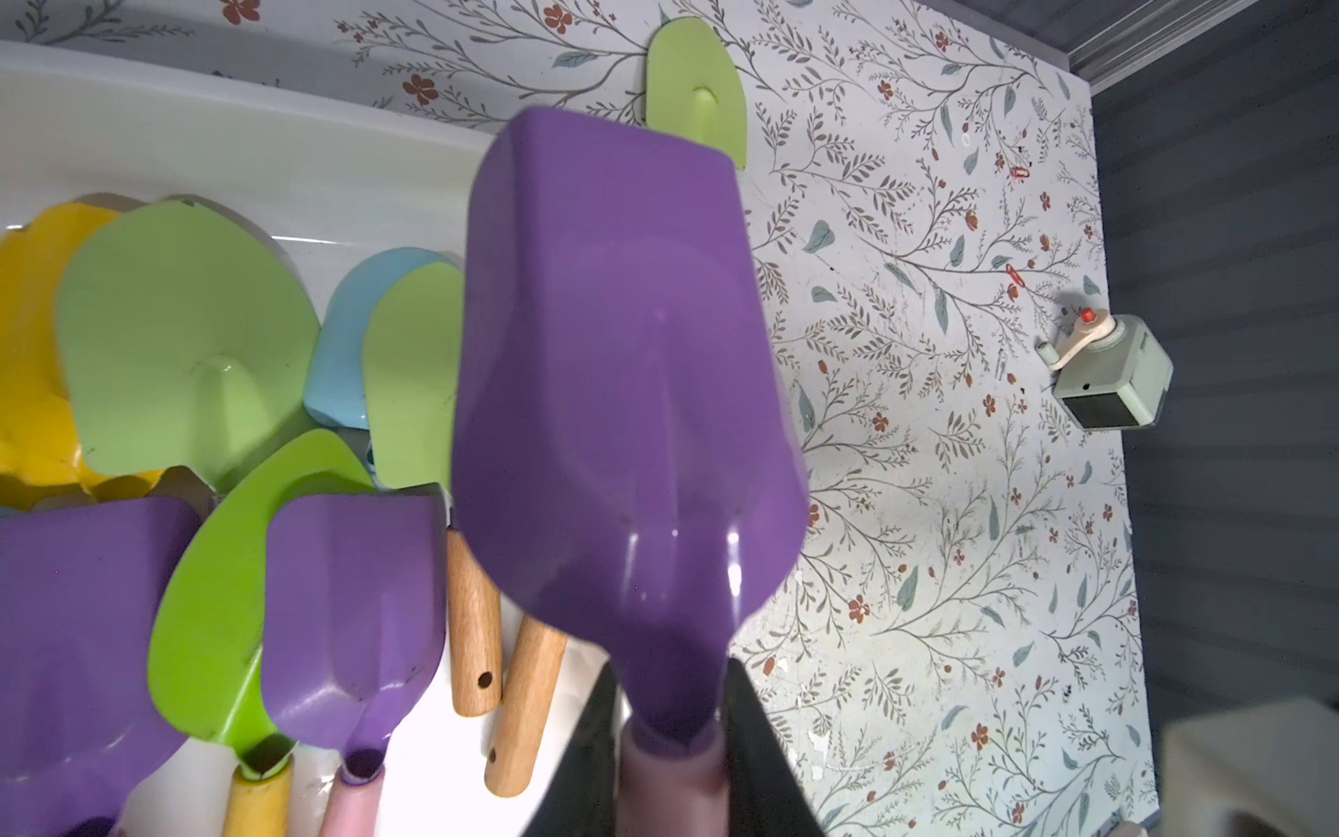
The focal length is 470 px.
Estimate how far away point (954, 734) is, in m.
0.36
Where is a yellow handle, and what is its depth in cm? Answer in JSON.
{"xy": [258, 800], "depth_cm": 15.8}
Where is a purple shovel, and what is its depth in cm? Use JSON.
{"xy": [356, 550], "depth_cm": 17.5}
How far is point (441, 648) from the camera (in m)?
0.20
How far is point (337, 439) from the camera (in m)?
0.18
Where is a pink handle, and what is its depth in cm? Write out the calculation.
Location: (671, 792)
Edges: (619, 778), (727, 778)
Size in the image = 727 - 619 = 108 px
True size: about 1.6 cm
Distance from the camera = focal length * true size / size in the image = 470 * 1.6 / 108 = 7.0 cm
